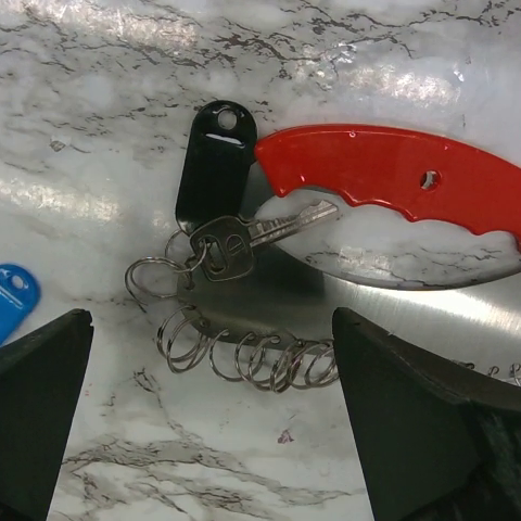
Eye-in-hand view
Question: If a caption for this image read 'the red grip is on the right, the silver key located at <227, 241> is on the left', would the caption contain an error? Format: JSON
Answer: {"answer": "no"}

Question: If the photo were rotated 90 degrees clockwise, would the silver key located at <227, 241> appear above or below the red grip? Format: JSON
Answer: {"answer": "above"}

